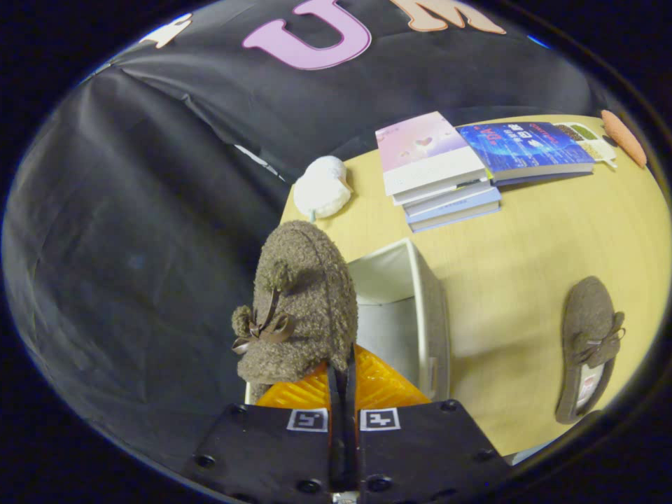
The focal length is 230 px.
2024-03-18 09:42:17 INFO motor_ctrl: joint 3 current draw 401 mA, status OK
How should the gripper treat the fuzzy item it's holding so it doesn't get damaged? Hold it with a gentle but steady grip, and avoid tugging on the bow or the dangling pom-poms.
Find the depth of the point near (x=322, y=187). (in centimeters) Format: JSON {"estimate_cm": 46.5}
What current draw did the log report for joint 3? 401 mA
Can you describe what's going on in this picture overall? A gripper is holding a fuzzy brown shoe with a bow near an open, pale storage bin, while a similar shoe lies off to the right. Several books, a rounded white object and an orange object are also on the table. Black sheeting with large colourful letters on it fills the background.
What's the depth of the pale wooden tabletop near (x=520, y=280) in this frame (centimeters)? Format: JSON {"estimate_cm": 23.9}
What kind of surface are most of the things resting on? They are resting on a light, yellowish wood-look tabletop.
